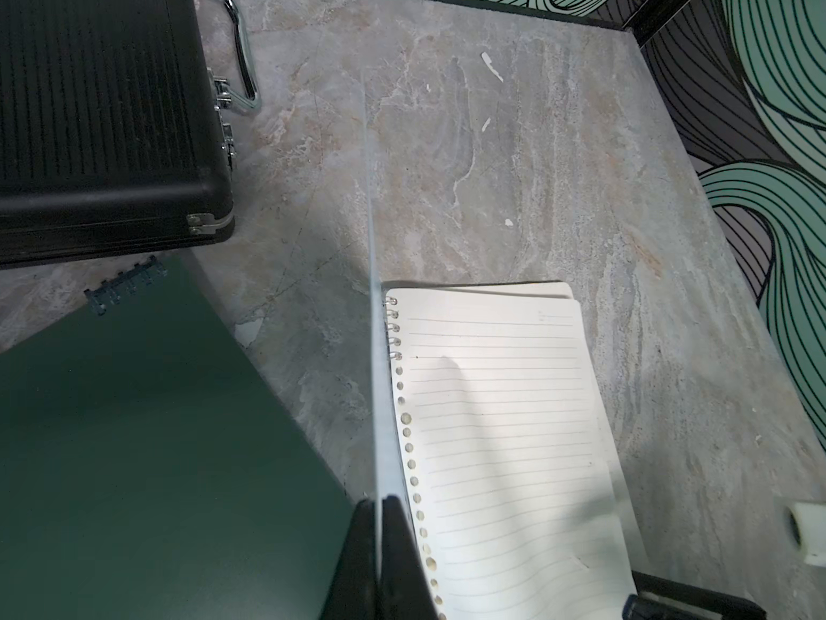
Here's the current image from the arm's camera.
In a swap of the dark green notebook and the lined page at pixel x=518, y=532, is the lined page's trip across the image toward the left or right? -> left
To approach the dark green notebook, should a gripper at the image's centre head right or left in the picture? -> left
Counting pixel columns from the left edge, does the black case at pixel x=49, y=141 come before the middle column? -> yes
